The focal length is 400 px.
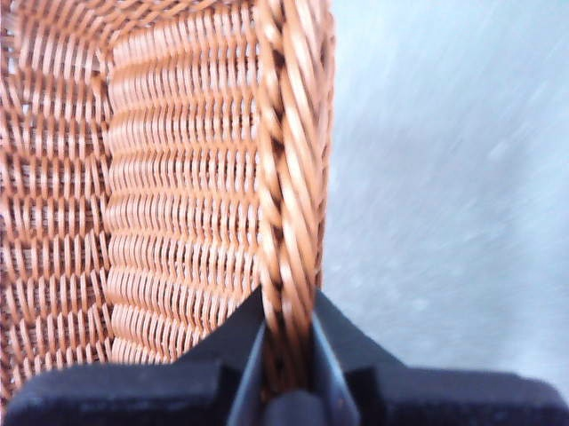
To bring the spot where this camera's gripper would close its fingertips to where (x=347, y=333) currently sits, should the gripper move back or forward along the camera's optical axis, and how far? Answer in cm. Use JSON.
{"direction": "back", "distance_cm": 4.0}

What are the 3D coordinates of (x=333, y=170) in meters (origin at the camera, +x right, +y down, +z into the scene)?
(0.046, -0.045, 0.439)

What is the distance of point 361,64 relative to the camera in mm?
487

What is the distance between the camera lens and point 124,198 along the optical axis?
202mm

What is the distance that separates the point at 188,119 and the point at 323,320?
0.378 feet

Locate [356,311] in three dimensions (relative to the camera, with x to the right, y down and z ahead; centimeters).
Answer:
(6.1, 9.4, 37.7)

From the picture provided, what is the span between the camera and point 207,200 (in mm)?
170

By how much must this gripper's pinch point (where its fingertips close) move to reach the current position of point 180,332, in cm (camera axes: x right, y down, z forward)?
(-4.9, 2.8, 4.6)

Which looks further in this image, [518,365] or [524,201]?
[524,201]

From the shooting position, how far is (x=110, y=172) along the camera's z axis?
0.684 feet

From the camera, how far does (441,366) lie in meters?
0.35

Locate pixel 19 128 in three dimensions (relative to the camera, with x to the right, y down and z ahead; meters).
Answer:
(-0.126, -0.039, 0.186)

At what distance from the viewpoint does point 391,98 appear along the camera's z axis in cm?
46.0

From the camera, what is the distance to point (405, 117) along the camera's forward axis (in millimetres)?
446

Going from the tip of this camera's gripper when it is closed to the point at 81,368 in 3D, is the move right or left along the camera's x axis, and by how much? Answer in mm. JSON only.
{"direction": "left", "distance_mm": 30}

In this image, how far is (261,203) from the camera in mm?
93

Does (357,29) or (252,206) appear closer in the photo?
(252,206)

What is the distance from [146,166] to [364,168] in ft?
0.93

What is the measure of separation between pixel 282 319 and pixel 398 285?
30.7cm

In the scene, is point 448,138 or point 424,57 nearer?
point 448,138

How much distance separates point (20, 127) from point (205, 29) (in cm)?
9.8

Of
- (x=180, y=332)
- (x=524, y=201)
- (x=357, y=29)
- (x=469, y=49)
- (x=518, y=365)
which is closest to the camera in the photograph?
(x=180, y=332)

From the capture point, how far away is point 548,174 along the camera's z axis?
39.0 cm

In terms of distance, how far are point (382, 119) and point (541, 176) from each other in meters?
0.17

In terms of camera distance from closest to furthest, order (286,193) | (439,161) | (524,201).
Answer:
(286,193)
(524,201)
(439,161)

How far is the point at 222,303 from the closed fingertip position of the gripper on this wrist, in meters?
0.04

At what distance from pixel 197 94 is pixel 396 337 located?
0.28 metres
